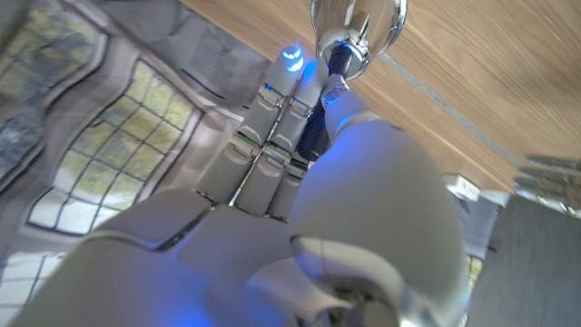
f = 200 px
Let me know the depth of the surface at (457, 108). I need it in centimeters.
45.9cm
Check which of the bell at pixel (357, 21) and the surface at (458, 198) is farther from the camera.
The surface at (458, 198)
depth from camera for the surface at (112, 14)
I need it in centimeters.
44.0cm
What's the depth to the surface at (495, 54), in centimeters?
31.9cm
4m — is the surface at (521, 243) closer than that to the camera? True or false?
True
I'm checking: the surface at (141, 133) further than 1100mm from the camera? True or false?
False
